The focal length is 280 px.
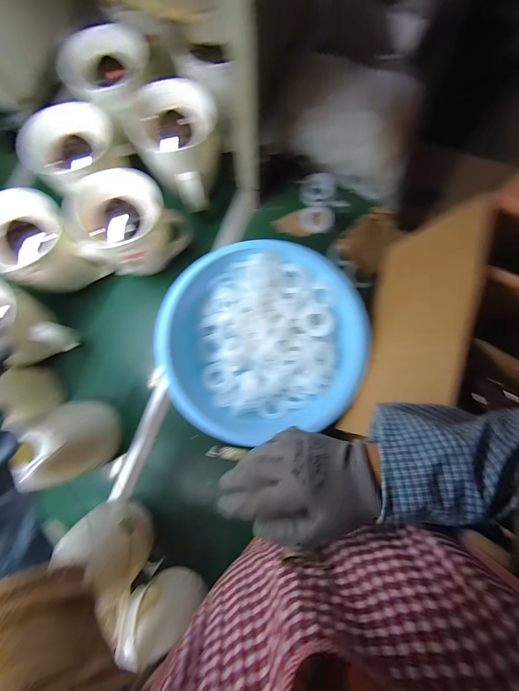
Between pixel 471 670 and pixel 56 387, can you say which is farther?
pixel 56 387

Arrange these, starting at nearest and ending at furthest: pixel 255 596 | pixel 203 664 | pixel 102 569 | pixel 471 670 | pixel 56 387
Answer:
pixel 471 670 → pixel 203 664 → pixel 255 596 → pixel 102 569 → pixel 56 387

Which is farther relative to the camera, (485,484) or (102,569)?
(102,569)

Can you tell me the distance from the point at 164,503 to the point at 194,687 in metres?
0.44

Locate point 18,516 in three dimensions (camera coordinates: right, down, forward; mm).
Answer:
(-242, 172, 283)

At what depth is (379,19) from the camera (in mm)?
631

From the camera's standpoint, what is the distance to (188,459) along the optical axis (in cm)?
64.4

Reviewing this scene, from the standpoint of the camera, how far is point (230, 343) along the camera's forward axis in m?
0.57

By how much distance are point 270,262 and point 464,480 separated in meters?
0.43

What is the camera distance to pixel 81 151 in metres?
0.57

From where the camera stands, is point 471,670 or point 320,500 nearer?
point 471,670

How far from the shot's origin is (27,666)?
19.2 centimetres

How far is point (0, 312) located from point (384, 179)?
0.84 metres

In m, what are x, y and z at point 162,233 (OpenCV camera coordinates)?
(-0.191, -0.222, 0.556)

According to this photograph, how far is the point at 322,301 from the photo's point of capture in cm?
55.1

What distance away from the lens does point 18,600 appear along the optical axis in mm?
223

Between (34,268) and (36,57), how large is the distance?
0.59 metres

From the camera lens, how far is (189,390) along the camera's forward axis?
52.2 centimetres

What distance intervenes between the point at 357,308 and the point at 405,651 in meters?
0.44

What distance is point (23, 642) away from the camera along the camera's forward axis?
0.663ft

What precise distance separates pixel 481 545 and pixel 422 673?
104 millimetres

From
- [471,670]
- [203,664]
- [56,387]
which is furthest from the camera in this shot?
[56,387]

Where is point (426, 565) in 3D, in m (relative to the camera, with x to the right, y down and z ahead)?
(0.132, 0.173, 0.222)
